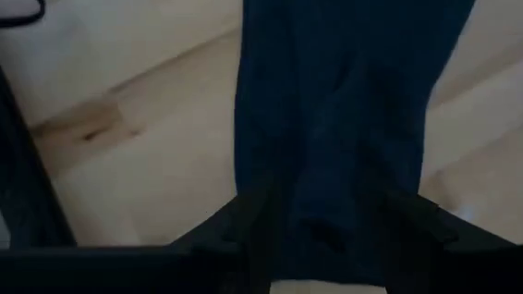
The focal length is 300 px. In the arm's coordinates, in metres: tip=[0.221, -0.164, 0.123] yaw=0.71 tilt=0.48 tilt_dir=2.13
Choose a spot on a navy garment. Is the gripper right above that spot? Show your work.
Navy garment: pixel (354, 22)
Going straight down, the gripper lands at: (298, 174)
Error right in the image ~ 0.048 m
Error up in the image ~ 0.130 m
Image right, in the arm's axes = (cos(yaw), sin(yaw)) = (cos(0.71), sin(0.71)) = (0.758, 0.652)
Image up, in the arm's axes = (-sin(yaw), cos(yaw)) = (-0.652, 0.758)
Move = error right * image right + error up * image up = 0.048 * (0.758, 0.652) + 0.130 * (-0.652, 0.758) = (-0.048, 0.130) m
Goal = tip + move = (0.221, -0.164) + (-0.048, 0.130) = (0.173, -0.034) m
Distance to move = sqrt((-0.048)**2 + 0.130**2) = 0.139 m
Lined up (within 0.02 m)? 0.139 >= 0.02, so no
